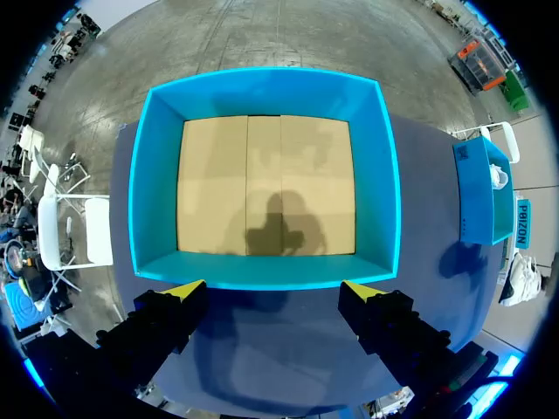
In the depth comparison of pixel column 228, row 196 and pixel column 145, row 137, the closer one is pixel column 145, row 137.
In the depth comparison of pixel column 167, row 130 and pixel column 283, row 358, the closer one is pixel column 167, row 130.
From the viewpoint of this photo, pixel column 230, row 132 is 13.1 inches away.
The image puts pixel column 253, row 297 at a depth of 13.4 inches.
From the lens, pixel column 338, row 137 is about 13.3 inches away.
Taking depth into account, pixel column 253, row 297 and pixel column 283, row 358 are 7.5 inches apart.
